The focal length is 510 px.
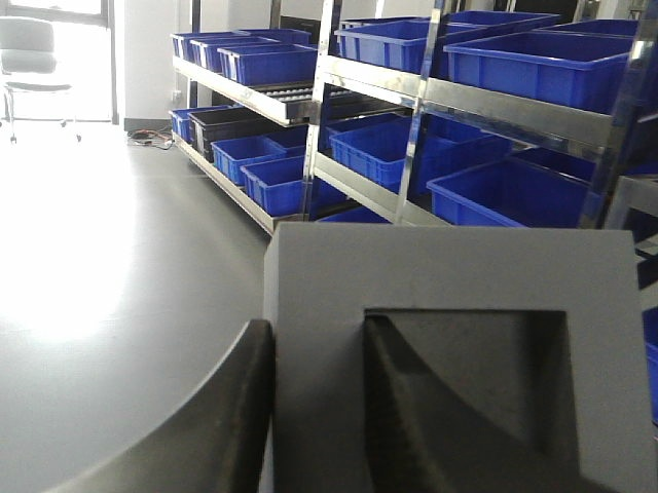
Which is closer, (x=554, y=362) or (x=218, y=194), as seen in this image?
(x=554, y=362)

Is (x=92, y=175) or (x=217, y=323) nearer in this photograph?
(x=217, y=323)

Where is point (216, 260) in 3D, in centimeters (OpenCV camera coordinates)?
(-48.0, 17.5, 242.7)

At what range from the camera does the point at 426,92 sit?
63.04 inches

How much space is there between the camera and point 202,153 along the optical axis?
10.640ft

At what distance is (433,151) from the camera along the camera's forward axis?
1851 mm

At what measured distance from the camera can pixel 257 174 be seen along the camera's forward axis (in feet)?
8.771

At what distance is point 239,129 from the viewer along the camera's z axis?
317.0 centimetres

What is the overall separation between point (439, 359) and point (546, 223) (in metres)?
1.622

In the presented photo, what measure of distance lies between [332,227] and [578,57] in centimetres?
169.0

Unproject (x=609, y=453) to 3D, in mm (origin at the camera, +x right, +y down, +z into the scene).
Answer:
(67, 53, 117)

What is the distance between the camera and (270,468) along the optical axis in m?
0.119

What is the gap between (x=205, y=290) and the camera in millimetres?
2162

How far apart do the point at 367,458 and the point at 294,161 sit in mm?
2686

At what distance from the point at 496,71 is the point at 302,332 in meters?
1.396

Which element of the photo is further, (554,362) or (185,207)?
(185,207)

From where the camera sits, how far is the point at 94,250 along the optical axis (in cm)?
241.8

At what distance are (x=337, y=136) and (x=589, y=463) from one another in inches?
80.57

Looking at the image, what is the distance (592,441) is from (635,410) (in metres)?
0.013

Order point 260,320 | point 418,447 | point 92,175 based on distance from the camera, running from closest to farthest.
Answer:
point 418,447 → point 260,320 → point 92,175

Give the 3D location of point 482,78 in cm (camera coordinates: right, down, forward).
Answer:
(45.7, -40.0, 140.0)

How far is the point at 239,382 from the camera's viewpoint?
87 millimetres

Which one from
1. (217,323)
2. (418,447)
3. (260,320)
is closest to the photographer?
(418,447)
